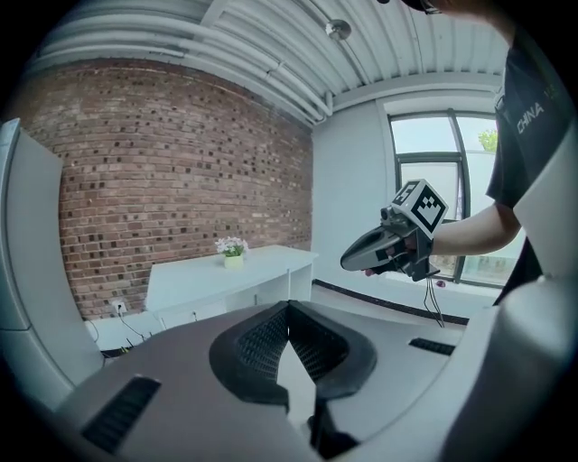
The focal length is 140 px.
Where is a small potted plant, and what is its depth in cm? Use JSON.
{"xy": [231, 247], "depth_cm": 83.3}
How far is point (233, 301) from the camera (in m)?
1.235
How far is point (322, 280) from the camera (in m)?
2.064
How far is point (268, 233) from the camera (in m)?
1.578
